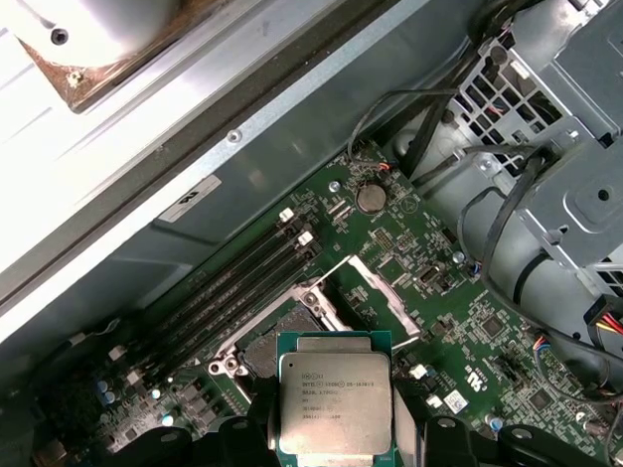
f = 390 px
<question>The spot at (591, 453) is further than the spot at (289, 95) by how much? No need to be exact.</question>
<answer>13 cm</answer>
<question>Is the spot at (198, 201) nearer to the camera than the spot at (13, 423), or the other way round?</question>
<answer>the spot at (198, 201)</answer>
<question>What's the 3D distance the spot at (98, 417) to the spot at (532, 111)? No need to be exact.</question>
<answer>35 cm</answer>
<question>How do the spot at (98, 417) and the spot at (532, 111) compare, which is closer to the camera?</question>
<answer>the spot at (532, 111)</answer>
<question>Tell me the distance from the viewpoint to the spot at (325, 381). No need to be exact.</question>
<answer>14 cm</answer>
